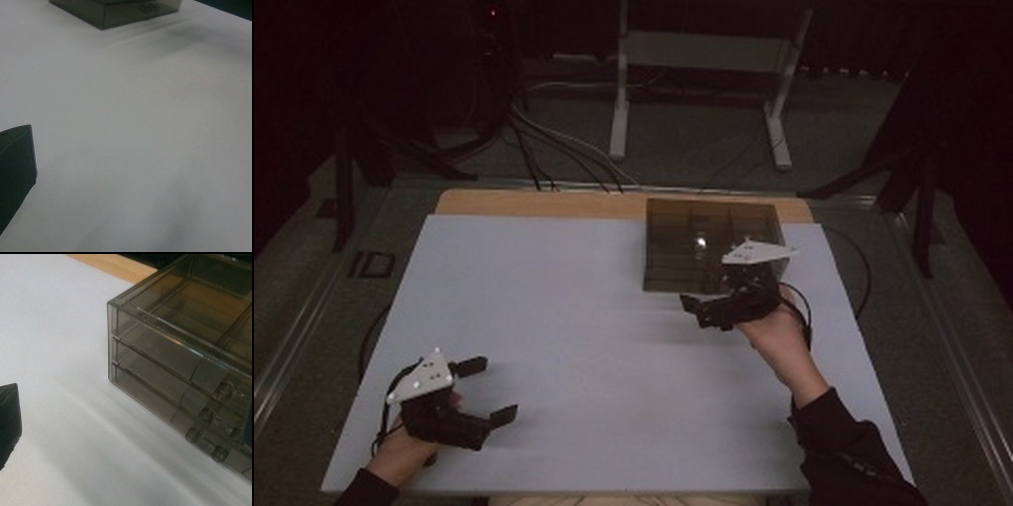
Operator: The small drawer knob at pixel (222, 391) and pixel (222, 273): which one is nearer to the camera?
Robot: The small drawer knob at pixel (222, 391).
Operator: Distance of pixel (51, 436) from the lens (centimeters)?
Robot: 21.8 cm.
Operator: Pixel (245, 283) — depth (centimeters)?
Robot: 22.9 cm.
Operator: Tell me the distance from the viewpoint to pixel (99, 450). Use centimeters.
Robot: 21.2 cm.
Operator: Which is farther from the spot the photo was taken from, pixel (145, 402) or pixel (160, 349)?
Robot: Pixel (145, 402).
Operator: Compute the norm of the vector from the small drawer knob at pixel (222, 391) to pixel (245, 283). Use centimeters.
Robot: 13.2 cm.
